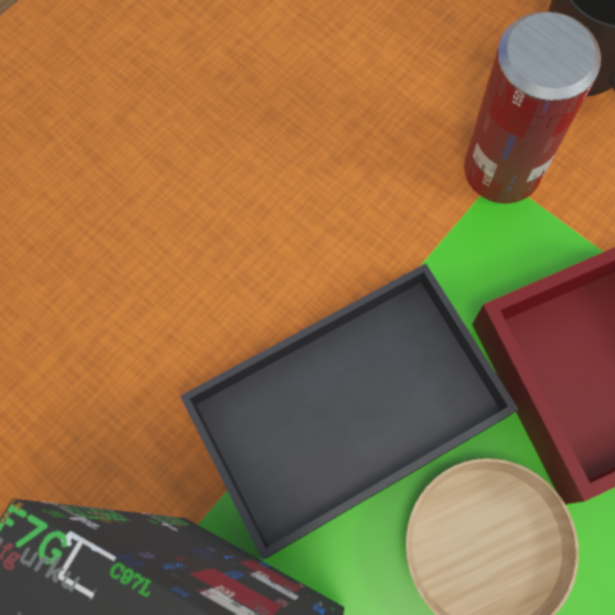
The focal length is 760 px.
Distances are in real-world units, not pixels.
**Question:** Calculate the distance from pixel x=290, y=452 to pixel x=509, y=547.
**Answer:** 140mm

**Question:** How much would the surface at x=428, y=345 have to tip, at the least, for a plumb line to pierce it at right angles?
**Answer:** 0 degrees

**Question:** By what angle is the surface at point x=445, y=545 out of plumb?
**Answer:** 90 degrees

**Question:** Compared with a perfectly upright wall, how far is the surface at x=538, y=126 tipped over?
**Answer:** 0 degrees

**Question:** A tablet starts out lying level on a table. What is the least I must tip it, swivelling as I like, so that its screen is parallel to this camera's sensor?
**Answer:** 17 degrees

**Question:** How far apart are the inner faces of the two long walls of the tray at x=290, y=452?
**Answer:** 96mm

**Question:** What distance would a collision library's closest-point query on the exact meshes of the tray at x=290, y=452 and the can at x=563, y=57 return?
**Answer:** 68mm

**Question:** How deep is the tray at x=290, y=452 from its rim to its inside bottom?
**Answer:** 21mm

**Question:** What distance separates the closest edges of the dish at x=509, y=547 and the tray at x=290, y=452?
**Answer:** 9mm

